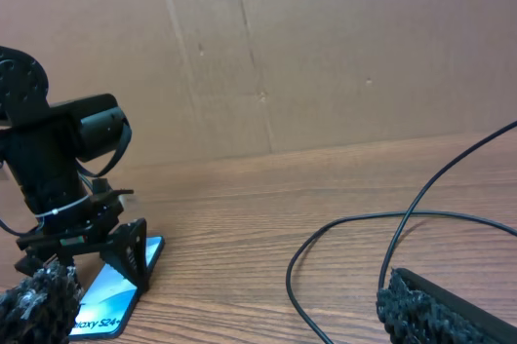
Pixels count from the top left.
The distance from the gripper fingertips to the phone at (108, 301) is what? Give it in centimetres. Around 33.3 centimeters, I'd say.
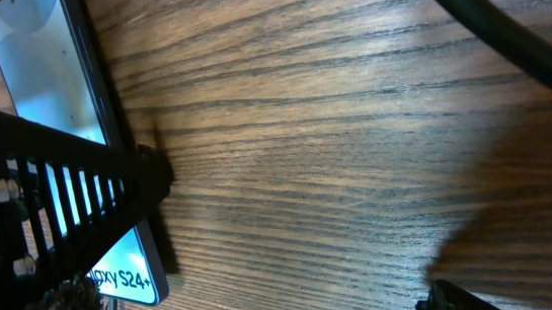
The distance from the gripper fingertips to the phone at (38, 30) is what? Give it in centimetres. Around 15.2 centimeters, I'd say.
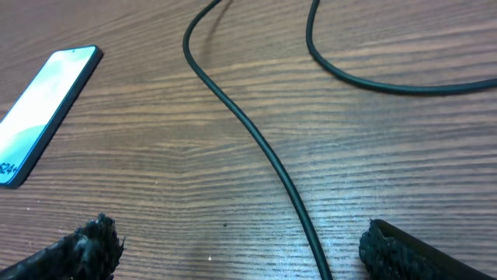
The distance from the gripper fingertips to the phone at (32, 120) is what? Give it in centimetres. Around 25.2 centimeters, I'd say.
